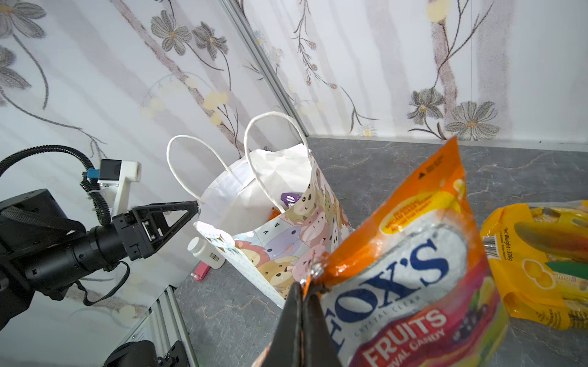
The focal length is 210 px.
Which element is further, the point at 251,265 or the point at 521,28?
the point at 521,28

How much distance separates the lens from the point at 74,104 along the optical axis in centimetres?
49.3

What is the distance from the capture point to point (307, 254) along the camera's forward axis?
0.944ft

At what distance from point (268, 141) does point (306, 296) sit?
79.9 centimetres

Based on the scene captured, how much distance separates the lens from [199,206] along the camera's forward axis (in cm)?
35.8

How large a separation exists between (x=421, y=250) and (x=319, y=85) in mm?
692

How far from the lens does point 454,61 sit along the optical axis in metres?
0.433

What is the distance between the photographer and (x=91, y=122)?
51.6cm

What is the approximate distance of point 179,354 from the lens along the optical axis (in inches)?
18.99

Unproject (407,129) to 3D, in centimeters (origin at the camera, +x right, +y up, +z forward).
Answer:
(30.8, 12.9, 60.9)

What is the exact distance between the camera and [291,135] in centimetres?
91.8

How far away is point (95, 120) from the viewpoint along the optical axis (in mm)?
520

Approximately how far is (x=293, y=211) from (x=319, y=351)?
0.184 meters

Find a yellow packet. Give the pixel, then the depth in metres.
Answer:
(534, 276), 0.256 metres

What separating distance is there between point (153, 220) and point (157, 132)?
41.0 centimetres

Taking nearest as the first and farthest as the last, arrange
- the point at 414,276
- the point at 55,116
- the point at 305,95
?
the point at 414,276
the point at 55,116
the point at 305,95

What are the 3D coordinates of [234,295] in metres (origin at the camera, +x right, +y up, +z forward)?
(-0.171, -0.285, 0.529)

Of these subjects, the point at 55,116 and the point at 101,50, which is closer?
the point at 55,116
